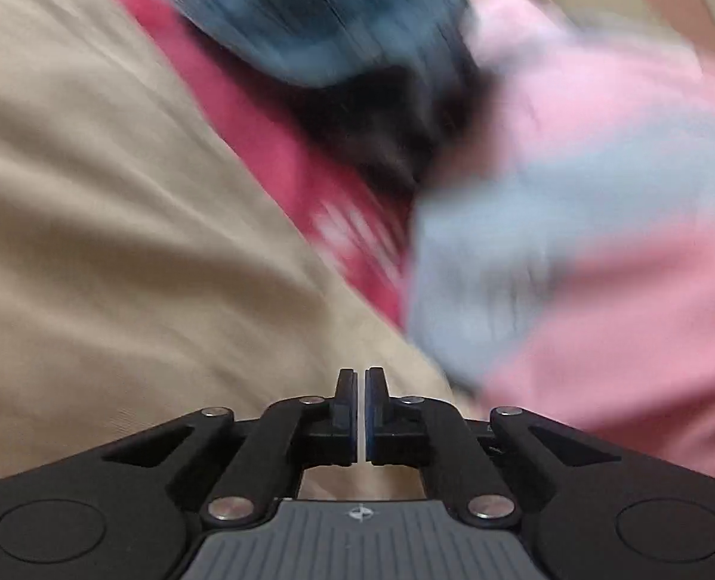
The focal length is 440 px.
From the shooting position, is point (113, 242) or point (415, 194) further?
point (415, 194)

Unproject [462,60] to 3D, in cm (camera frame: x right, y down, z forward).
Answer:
(7.1, -15.5, 26.6)

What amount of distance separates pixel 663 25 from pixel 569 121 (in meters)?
0.80

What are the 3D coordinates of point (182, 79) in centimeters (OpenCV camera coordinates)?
(-10.2, -12.1, 22.2)

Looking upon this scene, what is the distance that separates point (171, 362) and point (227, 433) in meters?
0.07

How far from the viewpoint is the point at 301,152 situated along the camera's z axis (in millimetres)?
252

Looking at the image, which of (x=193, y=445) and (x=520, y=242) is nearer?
(x=193, y=445)

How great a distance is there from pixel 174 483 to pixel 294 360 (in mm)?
110

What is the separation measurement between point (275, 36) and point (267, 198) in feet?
0.39

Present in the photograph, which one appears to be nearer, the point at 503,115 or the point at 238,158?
the point at 238,158

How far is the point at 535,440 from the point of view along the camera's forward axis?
75 mm

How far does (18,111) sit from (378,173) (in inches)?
8.49

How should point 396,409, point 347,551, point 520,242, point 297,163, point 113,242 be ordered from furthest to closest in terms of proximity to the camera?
point 297,163
point 520,242
point 113,242
point 396,409
point 347,551

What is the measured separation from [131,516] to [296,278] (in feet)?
0.47

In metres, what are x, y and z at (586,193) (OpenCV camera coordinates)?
(0.109, -0.045, 0.187)

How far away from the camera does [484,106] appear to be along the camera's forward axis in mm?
324

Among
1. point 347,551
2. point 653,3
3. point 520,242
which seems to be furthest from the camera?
point 653,3

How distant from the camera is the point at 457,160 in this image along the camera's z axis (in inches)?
11.32

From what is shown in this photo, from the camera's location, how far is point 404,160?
0.931 ft

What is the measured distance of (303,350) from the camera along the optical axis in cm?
17.5

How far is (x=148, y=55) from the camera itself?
201 millimetres

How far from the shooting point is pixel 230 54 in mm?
259

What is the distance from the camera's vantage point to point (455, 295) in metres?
0.20
